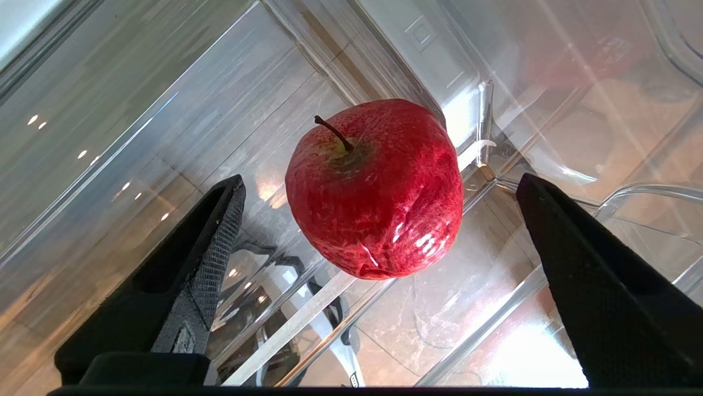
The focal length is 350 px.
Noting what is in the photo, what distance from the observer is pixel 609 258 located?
0.08 metres

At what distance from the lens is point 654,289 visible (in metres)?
0.07

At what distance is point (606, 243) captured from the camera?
0.08 meters
